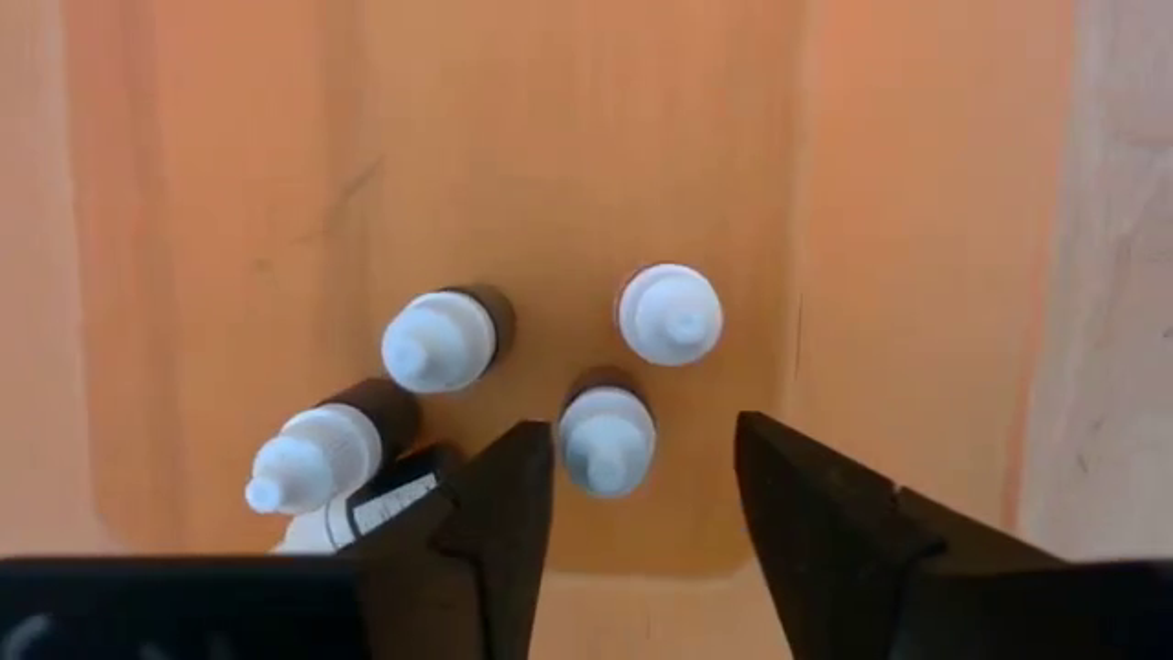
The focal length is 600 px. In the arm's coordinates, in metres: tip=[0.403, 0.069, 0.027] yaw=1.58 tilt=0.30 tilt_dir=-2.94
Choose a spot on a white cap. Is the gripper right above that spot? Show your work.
White cap: at (669, 303)
Going straight down, the gripper lands at: (646, 433)
Error right in the image: about 0.003 m
Error up in the image: about 0.024 m
Image right, in the arm's axes = (cos(yaw), sin(yaw)) = (cos(1.58), sin(1.58)) = (-0.009, 1.000)
Image up, in the arm's axes = (-sin(yaw), cos(yaw)) = (-1.000, -0.009)
Move = error right * image right + error up * image up = 0.003 * (-0.009, 1.000) + 0.024 * (-1.000, -0.009) = (-0.024, 0.003) m
Target = tip + move = (0.403, 0.069) + (-0.024, 0.003) = (0.379, 0.072) m
Length of the move = sqrt((-0.024)^2 + 0.003^2) = 0.024 m
Lined up (within 0.02 m)? 0.024 >= 0.02, so no
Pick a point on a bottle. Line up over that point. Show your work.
Bottle: at (332, 446)
Going straight down, the gripper lands at: (646, 433)
Error right in the image: about -0.056 m
Error up in the image: about -0.001 m
Image right, in the arm's axes = (cos(yaw), sin(yaw)) = (cos(1.58), sin(1.58)) = (-0.009, 1.000)
Image up, in the arm's axes = (-sin(yaw), cos(yaw)) = (-1.000, -0.009)
Move = error right * image right + error up * image up = -0.056 * (-0.009, 1.000) + (-0.001) * (-1.000, -0.009) = (0.002, -0.056) m
Target = tip + move = (0.403, 0.069) + (0.002, -0.056) = (0.405, 0.013) m
Length of the move = sqrt(0.002^2 + (-0.056)^2) = 0.056 m
Lined up before the move (within 0.02 m)? 0.056 >= 0.02, so no
